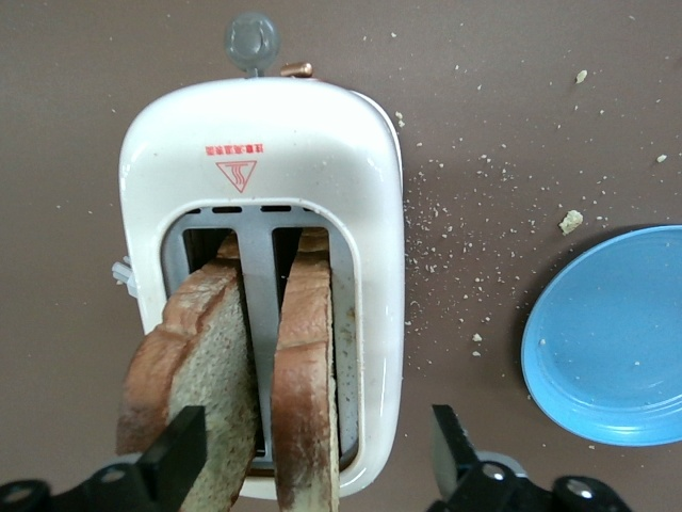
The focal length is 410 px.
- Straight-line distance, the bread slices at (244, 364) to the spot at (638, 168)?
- Straight line: 31.0 cm.
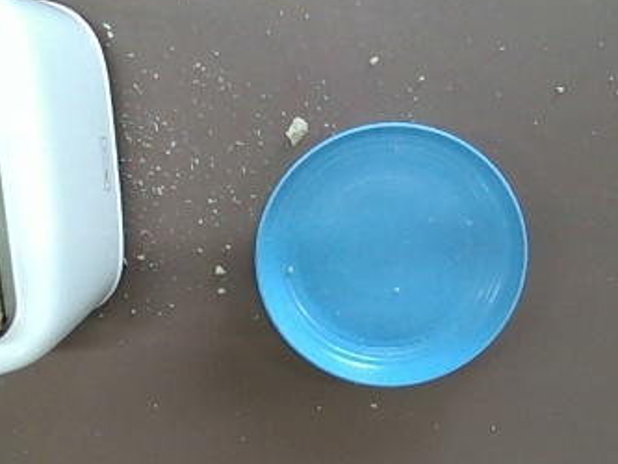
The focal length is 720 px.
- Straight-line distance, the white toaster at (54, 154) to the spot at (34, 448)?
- Straight line: 29.9 cm.
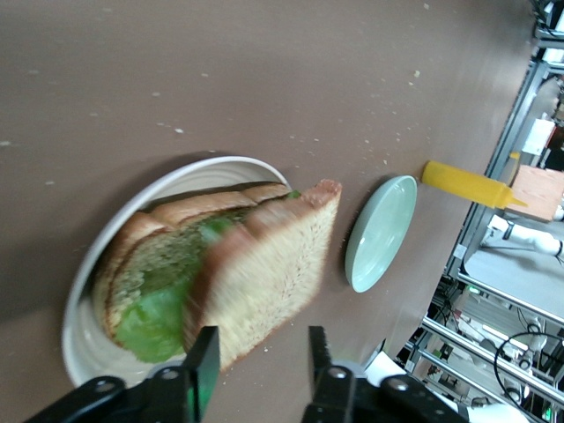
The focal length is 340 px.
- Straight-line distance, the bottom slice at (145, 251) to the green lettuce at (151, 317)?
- Straight line: 4.4 cm.
